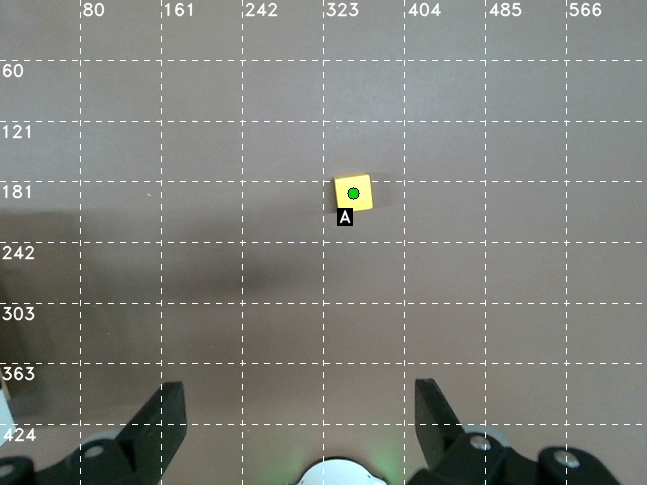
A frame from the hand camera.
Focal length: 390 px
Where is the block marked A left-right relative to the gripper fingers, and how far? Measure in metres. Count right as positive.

+0.056

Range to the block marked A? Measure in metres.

0.585

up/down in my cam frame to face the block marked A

up

